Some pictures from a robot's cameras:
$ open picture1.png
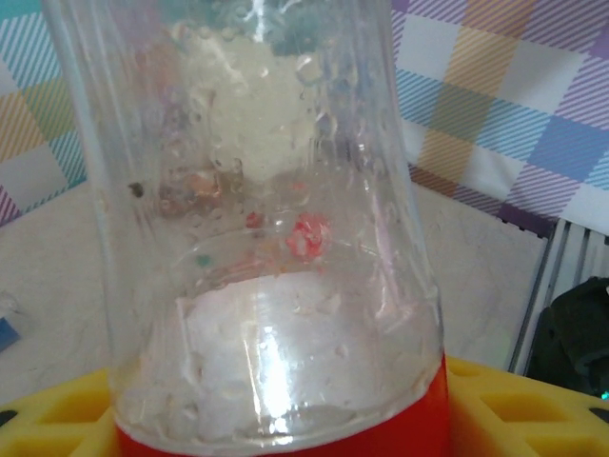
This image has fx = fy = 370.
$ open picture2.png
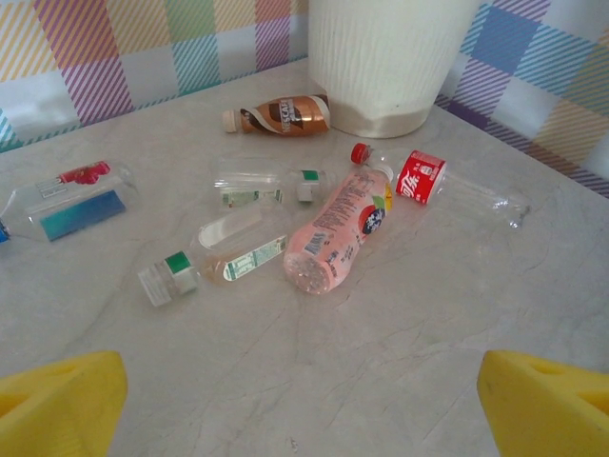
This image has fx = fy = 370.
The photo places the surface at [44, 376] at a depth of 7.6 centimeters.
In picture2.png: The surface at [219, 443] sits 30.5 centimeters from the camera.
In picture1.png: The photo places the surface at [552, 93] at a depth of 54.6 centimeters.
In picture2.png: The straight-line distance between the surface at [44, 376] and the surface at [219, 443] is 27.2 centimeters.
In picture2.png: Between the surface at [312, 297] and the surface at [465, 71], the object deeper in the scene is the surface at [465, 71].
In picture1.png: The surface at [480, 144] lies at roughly 65.2 centimeters from the camera.
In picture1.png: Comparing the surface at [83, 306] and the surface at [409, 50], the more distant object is the surface at [409, 50].
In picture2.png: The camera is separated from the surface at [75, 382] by 7.4 centimeters.
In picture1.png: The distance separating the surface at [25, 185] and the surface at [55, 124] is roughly 11.1 centimeters.
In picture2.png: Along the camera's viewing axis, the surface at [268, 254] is 40.3 centimeters out.
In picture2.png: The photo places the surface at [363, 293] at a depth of 41.4 centimeters.
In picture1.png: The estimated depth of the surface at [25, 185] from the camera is 60.3 centimeters.
